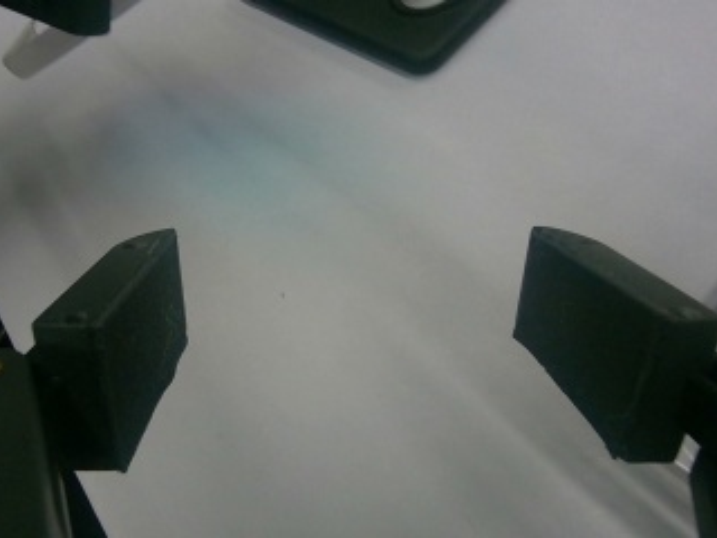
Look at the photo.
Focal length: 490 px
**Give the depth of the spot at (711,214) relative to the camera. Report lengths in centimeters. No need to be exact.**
Along the camera's viewing axis, the spot at (711,214) is 18 centimeters out.

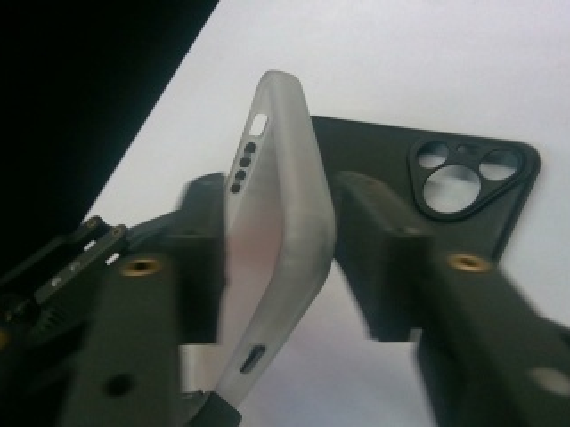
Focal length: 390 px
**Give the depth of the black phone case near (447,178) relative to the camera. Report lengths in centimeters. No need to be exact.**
Along the camera's viewing axis, the black phone case near (447,178) is 23 centimeters out.

